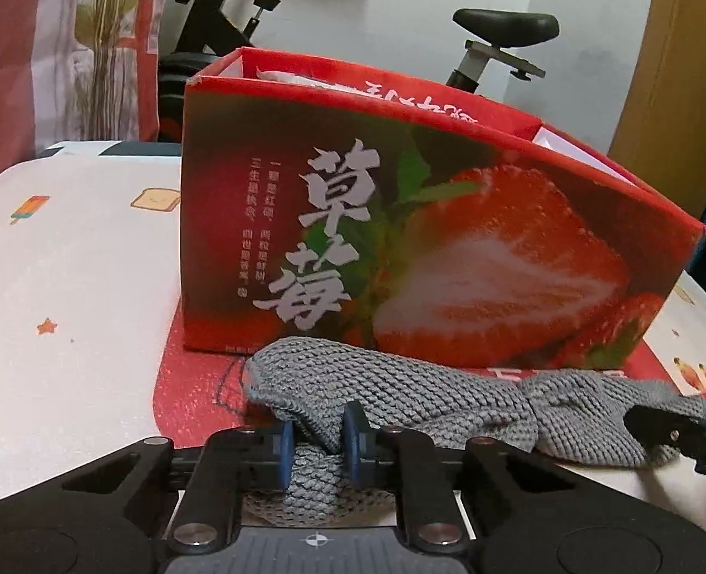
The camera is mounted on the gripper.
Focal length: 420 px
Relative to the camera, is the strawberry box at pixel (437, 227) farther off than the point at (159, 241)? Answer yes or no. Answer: no
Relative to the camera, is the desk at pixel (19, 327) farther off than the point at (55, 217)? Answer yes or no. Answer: no
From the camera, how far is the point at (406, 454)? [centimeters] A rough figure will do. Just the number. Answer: 9
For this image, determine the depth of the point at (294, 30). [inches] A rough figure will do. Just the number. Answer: 37
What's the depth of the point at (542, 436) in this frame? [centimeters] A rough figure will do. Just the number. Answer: 16
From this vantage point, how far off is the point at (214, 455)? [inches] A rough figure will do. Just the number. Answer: 3
